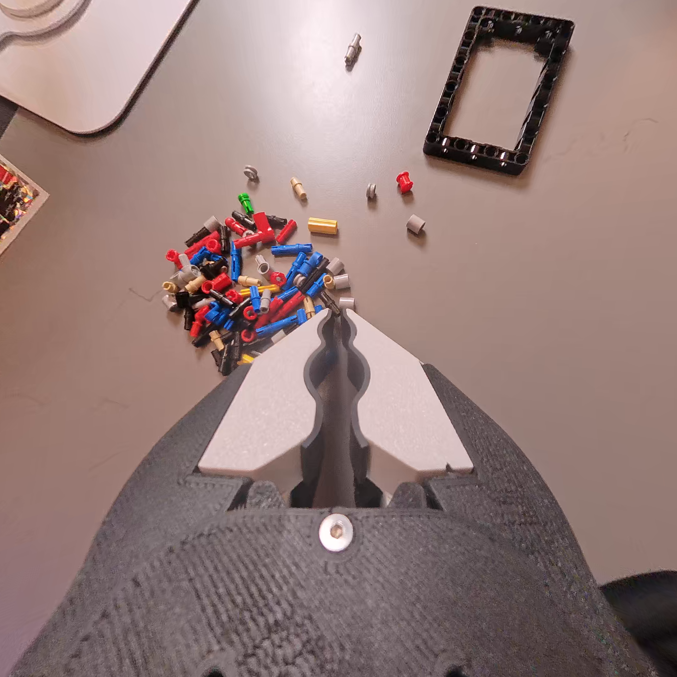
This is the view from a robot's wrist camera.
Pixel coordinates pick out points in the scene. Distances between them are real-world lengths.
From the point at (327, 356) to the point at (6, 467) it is 209 millimeters.
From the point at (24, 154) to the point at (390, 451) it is 308 millimeters.
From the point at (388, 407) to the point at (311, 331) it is 46 millimeters.
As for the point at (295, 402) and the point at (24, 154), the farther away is the point at (24, 154).
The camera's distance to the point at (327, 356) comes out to 155 millimeters.
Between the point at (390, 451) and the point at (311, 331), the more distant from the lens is the point at (311, 331).
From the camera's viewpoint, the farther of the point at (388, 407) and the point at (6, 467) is the point at (6, 467).
